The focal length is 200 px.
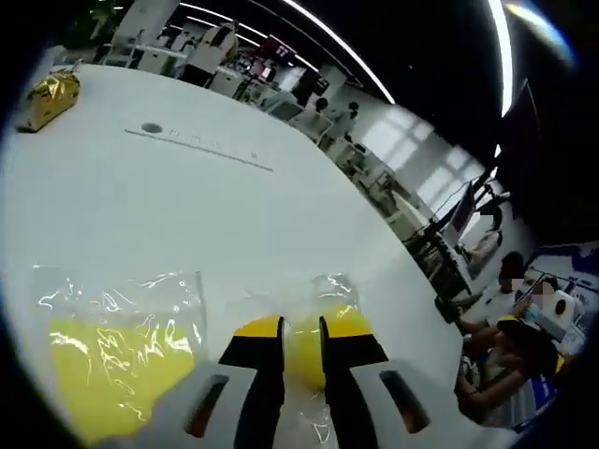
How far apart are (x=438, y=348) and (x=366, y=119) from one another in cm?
582.4

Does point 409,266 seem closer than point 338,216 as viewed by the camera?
No

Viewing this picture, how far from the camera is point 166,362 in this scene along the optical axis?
0.08 metres

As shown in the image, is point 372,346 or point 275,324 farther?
point 275,324

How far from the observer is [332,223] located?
1.229 ft

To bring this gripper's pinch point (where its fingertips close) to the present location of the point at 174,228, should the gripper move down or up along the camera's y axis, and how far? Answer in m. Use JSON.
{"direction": "up", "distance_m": 0.047}

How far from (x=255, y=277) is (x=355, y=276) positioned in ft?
0.55

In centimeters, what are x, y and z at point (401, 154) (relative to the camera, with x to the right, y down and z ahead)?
(240.5, -172.0, 425.7)

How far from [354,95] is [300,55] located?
213.8cm

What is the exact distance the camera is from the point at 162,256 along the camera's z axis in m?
0.13

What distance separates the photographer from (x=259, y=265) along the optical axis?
0.643 ft

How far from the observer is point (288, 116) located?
6.424 feet

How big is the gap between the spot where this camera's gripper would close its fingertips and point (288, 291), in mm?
72

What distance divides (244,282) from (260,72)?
3334mm

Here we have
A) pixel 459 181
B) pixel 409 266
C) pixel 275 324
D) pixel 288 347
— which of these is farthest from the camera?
pixel 459 181

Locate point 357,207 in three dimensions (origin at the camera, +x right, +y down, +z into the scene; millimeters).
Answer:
(160, -51, 568)

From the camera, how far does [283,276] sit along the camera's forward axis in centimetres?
20.5

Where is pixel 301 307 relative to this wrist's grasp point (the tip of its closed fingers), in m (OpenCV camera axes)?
(0.001, 0.032, 0.063)

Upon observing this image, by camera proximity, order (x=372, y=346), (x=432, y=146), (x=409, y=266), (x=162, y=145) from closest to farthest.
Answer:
(x=372, y=346) < (x=162, y=145) < (x=409, y=266) < (x=432, y=146)

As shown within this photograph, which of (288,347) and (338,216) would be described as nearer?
(288,347)

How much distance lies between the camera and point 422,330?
288 millimetres

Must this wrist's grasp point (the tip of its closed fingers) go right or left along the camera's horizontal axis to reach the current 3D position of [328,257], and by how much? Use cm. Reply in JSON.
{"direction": "right", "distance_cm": 3.8}

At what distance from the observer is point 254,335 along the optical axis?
3.34 inches

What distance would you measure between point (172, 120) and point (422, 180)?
4769 millimetres

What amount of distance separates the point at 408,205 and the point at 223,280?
2308 mm

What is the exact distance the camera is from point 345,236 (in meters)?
0.37

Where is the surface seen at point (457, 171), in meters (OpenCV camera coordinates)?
(3.460, -1.192, 3.357)
